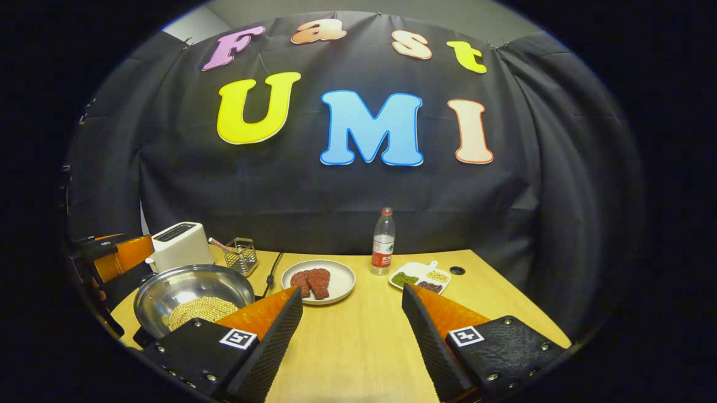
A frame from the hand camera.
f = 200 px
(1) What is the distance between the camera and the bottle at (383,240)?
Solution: 545 millimeters.
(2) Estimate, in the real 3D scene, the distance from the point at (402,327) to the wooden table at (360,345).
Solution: 104 millimeters.
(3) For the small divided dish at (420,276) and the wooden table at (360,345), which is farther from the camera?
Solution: The small divided dish.
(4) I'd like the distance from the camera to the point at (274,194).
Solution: 643 millimeters.
